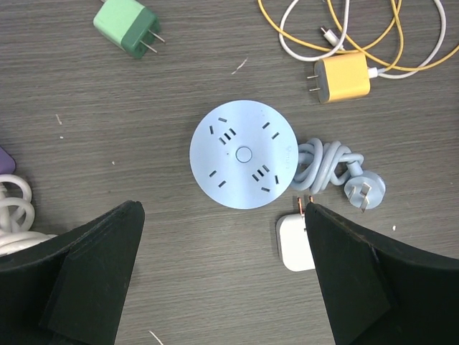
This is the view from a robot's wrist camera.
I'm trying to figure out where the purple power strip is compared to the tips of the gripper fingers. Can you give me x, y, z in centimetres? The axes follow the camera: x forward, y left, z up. [11.1, 20.5, 2.9]
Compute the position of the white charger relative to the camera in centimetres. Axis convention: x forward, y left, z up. [28.1, -6.6, -8.1]
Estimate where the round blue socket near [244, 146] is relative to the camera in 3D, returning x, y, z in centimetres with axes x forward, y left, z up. [25.7, -1.3, 2.5]
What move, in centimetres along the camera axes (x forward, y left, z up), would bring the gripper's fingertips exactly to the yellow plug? [11.7, -11.0, 11.2]
